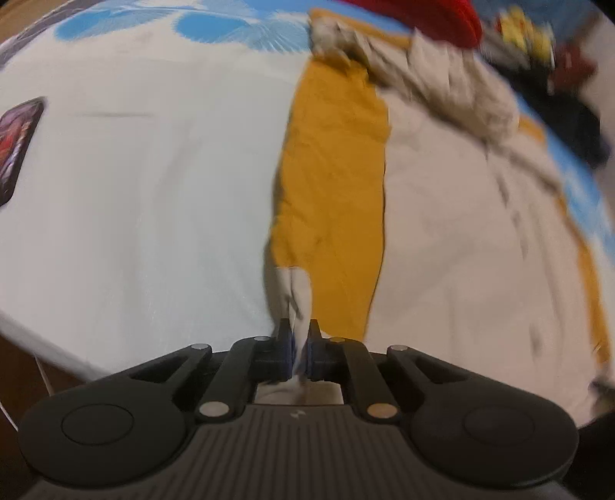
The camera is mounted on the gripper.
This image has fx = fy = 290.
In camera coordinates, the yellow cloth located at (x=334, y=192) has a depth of 23 centimetres.
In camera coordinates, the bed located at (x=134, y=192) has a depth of 20 centimetres.
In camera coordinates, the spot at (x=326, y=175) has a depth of 23 centimetres.
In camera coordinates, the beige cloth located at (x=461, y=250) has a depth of 26 centimetres.
